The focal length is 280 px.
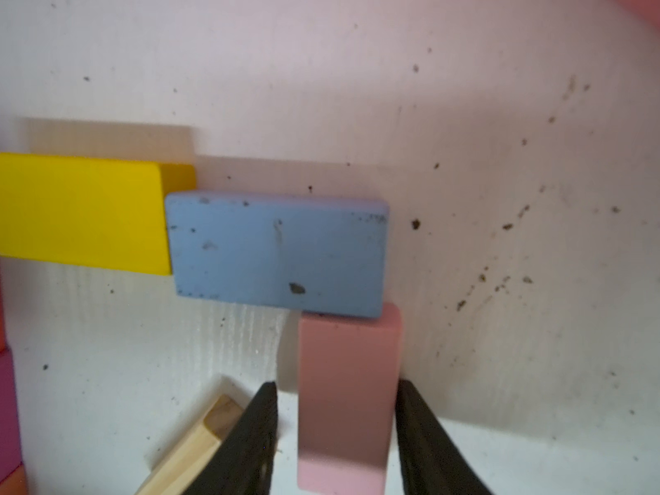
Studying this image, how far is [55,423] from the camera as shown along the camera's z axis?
4.74 inches

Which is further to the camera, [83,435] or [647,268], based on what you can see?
[83,435]

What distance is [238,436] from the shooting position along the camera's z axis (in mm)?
72

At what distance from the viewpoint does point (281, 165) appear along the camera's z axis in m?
0.084

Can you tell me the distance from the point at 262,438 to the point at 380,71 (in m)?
0.100

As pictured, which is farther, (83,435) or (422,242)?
(83,435)

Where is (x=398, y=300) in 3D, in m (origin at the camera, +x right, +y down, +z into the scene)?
(0.023, 0.016, 0.093)

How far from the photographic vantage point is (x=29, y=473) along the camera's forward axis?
0.425ft

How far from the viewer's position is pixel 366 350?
0.257 ft

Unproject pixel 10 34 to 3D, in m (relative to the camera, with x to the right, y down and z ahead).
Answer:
(-0.095, -0.058, 0.082)

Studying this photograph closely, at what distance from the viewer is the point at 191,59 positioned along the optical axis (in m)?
0.078

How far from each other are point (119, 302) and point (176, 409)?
0.046 metres

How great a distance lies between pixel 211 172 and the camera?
0.284 ft

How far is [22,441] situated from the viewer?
0.125 metres

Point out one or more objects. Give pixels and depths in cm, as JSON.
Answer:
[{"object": "pink block", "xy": [347, 386], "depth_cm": 8.1}, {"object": "yellow block", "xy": [73, 211], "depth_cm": 8.1}]

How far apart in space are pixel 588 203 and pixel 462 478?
0.075 metres

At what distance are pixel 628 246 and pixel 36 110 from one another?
18.3 centimetres

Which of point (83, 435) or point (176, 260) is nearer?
point (176, 260)
